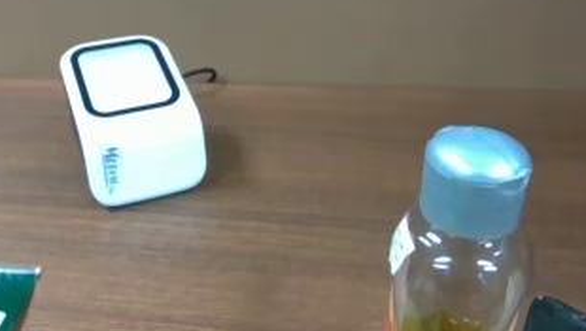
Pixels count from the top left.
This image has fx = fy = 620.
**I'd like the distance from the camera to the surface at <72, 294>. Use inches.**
14.4 in

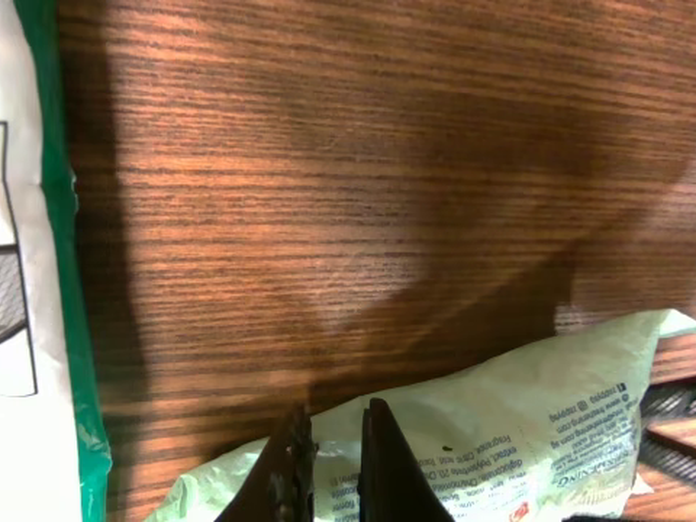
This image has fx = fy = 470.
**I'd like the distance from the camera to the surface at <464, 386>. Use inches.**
4.3 in

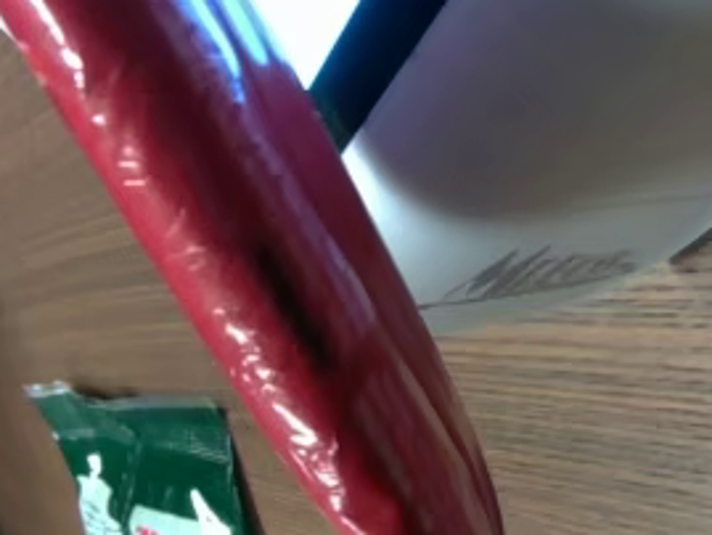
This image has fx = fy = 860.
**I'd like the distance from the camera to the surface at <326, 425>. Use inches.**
2.4 in

